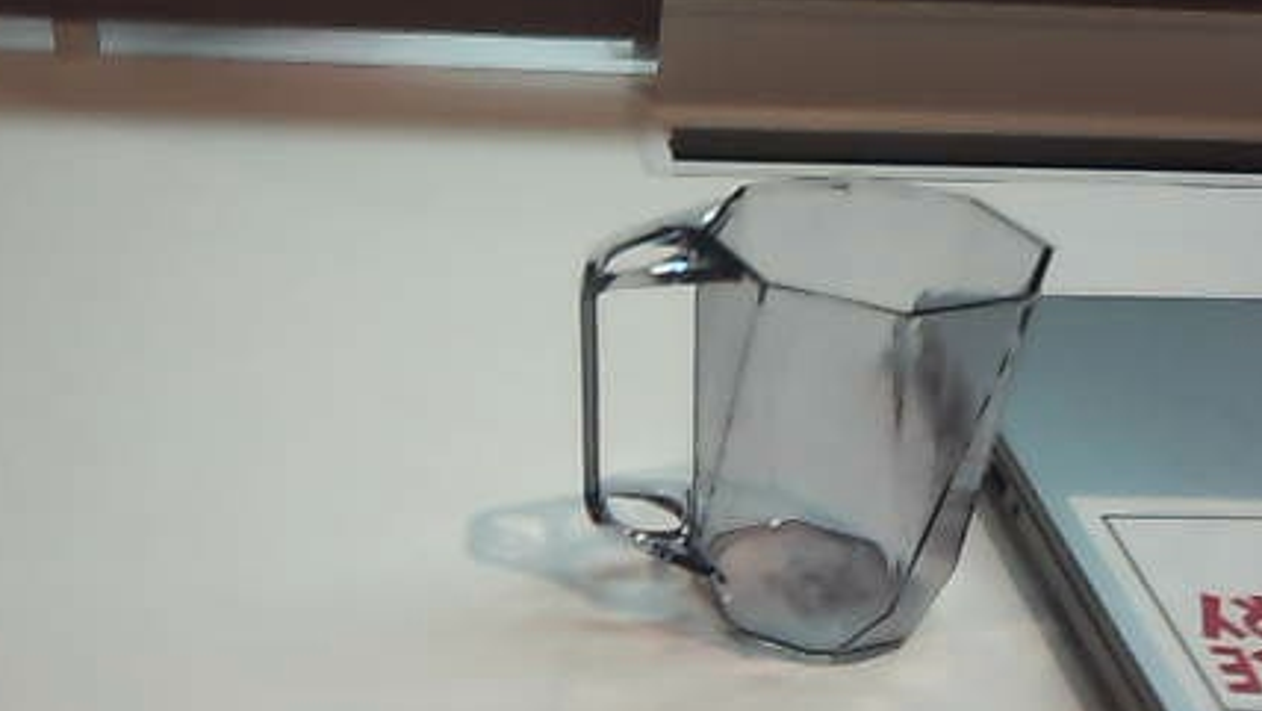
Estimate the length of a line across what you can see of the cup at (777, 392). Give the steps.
Actual size ≈ 11.2 cm
Opposite edges: (714, 600), (843, 180)
Size in pixels = √((843 - 714)² + (600 - 180)²) = 439 px
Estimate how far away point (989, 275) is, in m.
0.32
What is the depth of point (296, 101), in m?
0.70
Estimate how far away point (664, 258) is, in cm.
31.3
